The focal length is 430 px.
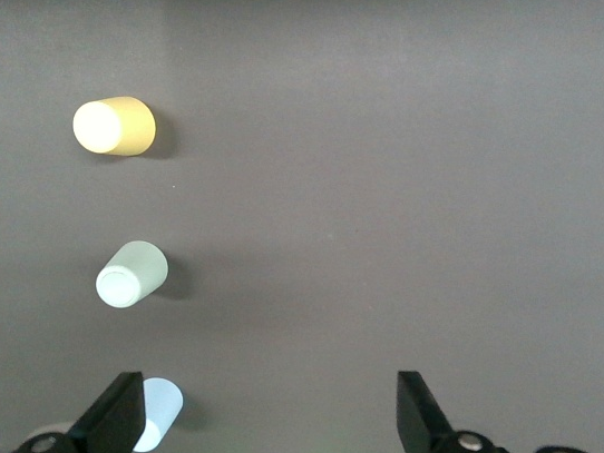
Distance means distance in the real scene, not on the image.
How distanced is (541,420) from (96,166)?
0.77m

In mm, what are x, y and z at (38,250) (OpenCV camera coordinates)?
(-375, 35, 599)

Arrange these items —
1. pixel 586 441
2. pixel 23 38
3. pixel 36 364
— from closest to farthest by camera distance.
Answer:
pixel 23 38
pixel 36 364
pixel 586 441

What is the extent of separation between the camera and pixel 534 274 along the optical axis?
2.022 ft

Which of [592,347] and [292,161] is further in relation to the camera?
[592,347]

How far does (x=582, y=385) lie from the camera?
661mm

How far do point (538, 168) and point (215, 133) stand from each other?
1.412 ft

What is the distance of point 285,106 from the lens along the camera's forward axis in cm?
55.6

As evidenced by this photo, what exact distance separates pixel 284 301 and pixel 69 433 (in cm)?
51.3

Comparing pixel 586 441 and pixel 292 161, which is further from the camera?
pixel 586 441

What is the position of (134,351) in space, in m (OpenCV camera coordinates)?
(-0.253, 0.188, 0.638)

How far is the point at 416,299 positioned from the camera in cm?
62.3

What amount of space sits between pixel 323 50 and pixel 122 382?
49.1cm

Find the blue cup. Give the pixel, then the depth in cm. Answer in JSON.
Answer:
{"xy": [156, 415], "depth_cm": 58.1}

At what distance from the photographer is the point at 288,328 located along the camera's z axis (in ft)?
2.07

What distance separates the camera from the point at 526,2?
1.742 feet

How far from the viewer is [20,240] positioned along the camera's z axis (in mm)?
595

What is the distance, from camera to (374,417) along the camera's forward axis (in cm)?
67.0
